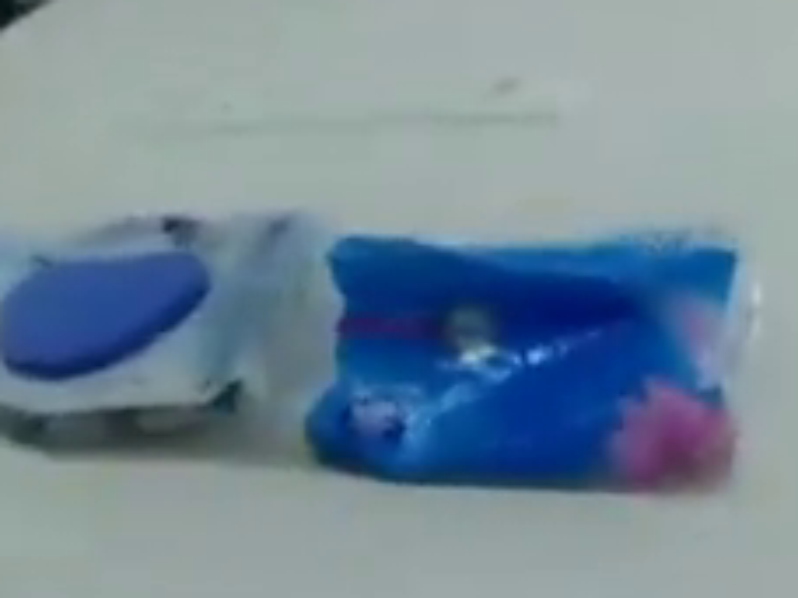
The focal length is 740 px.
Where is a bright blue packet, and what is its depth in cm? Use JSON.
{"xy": [495, 365], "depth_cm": 22.2}
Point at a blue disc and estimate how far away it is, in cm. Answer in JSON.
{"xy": [75, 316], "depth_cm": 29.6}
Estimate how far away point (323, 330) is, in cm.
23.2
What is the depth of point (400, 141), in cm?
36.9
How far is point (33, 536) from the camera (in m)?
0.229
